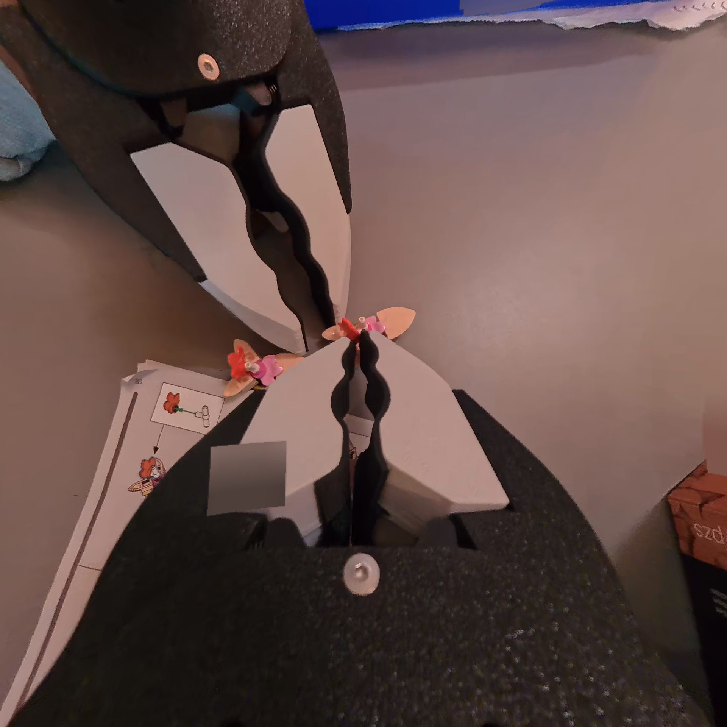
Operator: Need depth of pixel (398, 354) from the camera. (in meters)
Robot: 0.111
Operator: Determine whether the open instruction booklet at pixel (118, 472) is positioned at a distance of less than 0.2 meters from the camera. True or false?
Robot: true
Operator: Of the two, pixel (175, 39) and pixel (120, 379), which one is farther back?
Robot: pixel (120, 379)
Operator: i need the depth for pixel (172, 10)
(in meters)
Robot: 0.086
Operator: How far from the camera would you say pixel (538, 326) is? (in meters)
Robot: 0.164
